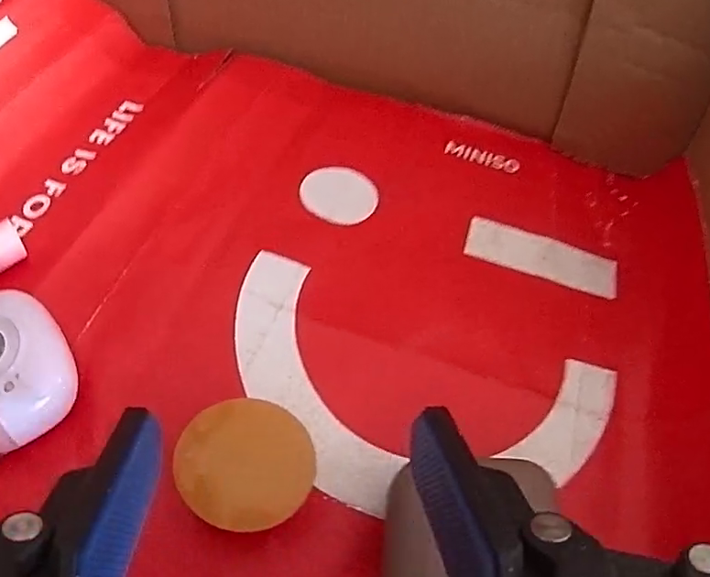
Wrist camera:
[INFO] sensor-to-point at [235, 112] distance: 0.251 meters
[INFO] estimated depth of the point at [110, 566]: 0.077 meters
[INFO] the point at [312, 459] depth value: 0.142 meters
[INFO] range to the point at [335, 349]: 0.184 meters
[INFO] depth at the point at [270, 278]: 0.197 meters
[INFO] the point at [110, 566] / the point at [312, 459] distance: 0.071 meters
[INFO] the point at [237, 178] camera range: 0.227 meters
